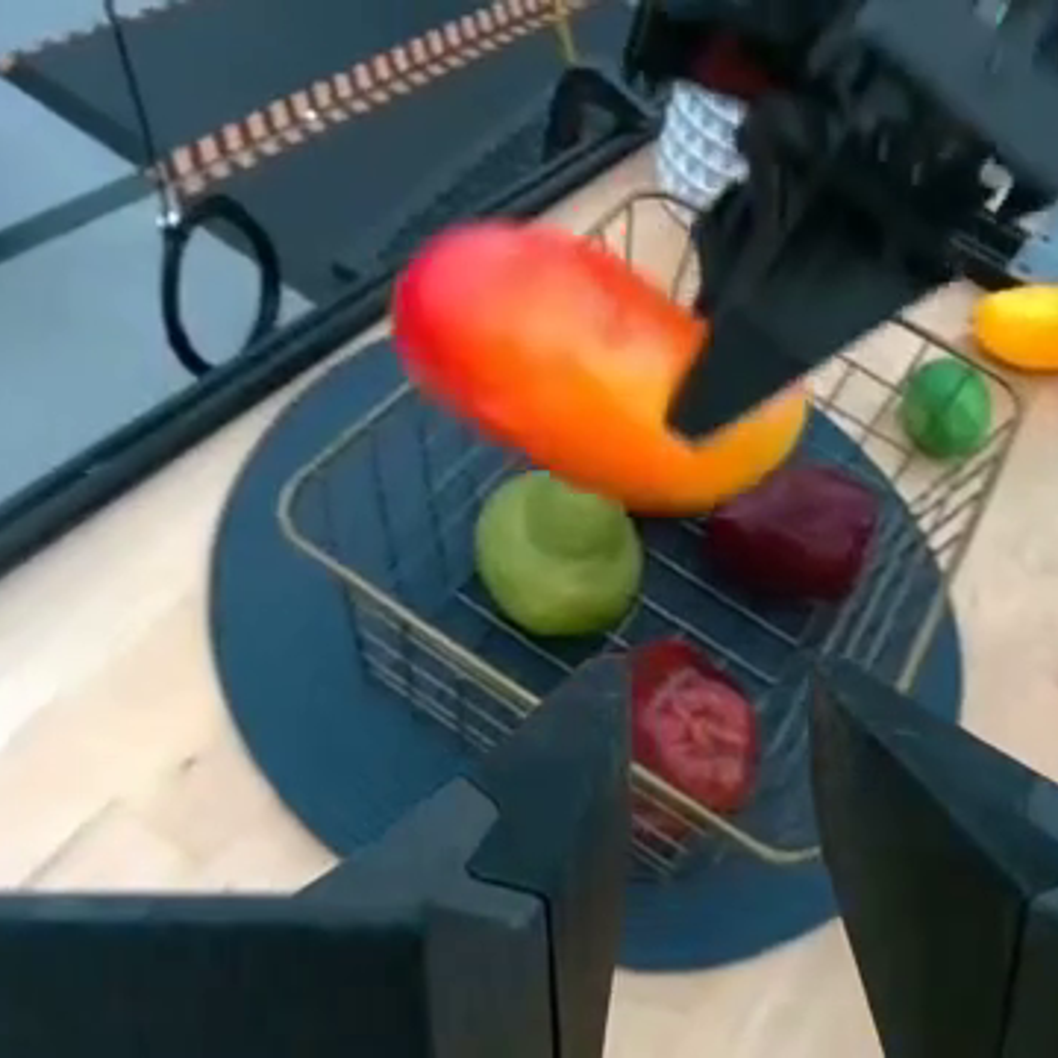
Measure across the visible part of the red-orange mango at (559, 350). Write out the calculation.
Actual size ≈ 12.0 cm
Endpoints: (420, 250), (747, 486)
Size in the image = √((747 − 420)² + (486 − 250)²) = 403 px
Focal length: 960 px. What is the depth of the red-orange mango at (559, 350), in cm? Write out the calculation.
Depth = focal length × actual size ÷ size in the image = 960 × 12.0 ÷ 403 = 28.6 cm
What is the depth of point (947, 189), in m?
0.22
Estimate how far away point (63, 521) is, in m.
0.43
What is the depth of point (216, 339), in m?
1.55
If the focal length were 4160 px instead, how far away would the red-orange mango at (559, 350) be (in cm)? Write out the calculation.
Depth = focal length × actual size ÷ size in the image = 4160 × 12.0 ÷ 403 = 123.9 cm
